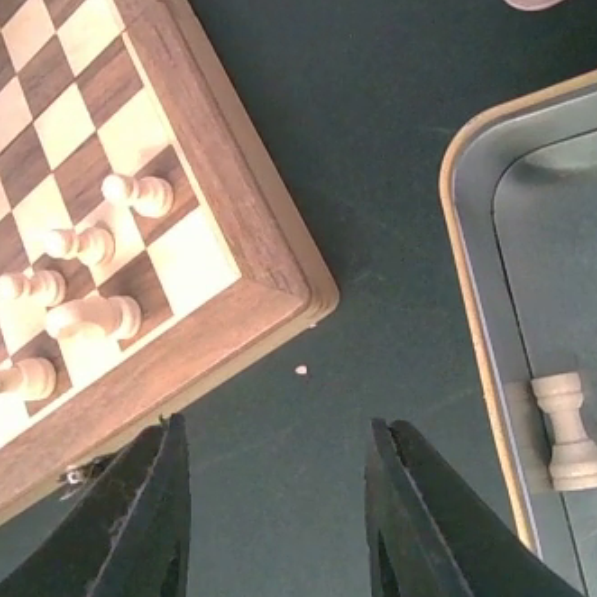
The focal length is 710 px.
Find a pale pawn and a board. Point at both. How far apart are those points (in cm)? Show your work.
Pale pawn: pixel (148, 195), depth ≈ 26.8 cm
Board: pixel (92, 76), depth ≈ 30.6 cm
Offset in the image plane ≈ 6.1 cm
Depth offset = 30.6 - 26.8 = 3.8 cm
Straight-line distance = √(offset in the image plane² + depth offset²) = √(6.1² + 3.8²) = 7.2 cm
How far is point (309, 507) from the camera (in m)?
0.254
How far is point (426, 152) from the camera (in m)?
0.246
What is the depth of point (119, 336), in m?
0.274
